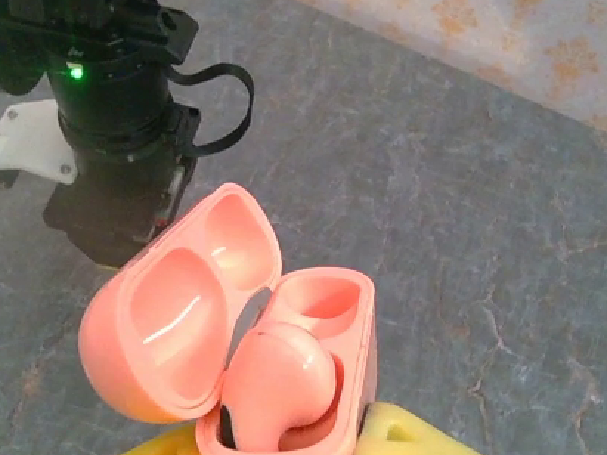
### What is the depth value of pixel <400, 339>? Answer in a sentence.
Pixel <400, 339> sits 40.3 cm from the camera.

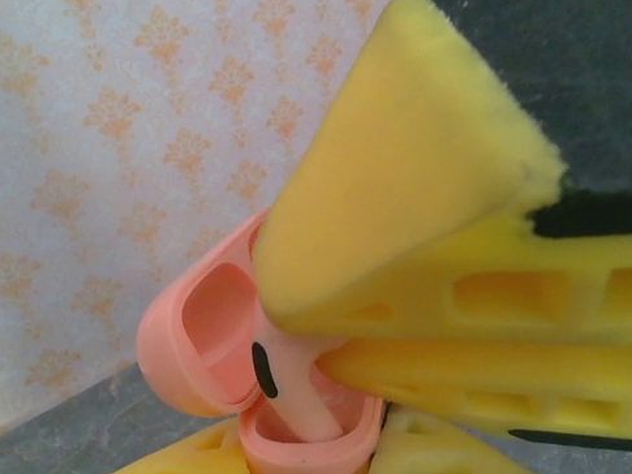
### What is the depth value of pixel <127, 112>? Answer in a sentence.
Pixel <127, 112> sits 52.1 cm from the camera.

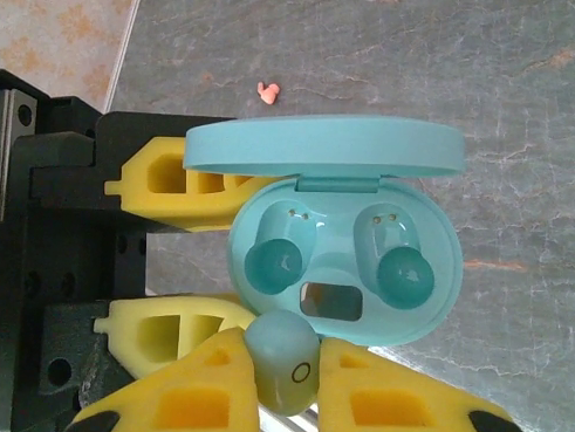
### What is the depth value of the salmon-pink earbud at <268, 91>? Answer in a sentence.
The salmon-pink earbud at <268, 91> sits 48.5 cm from the camera.

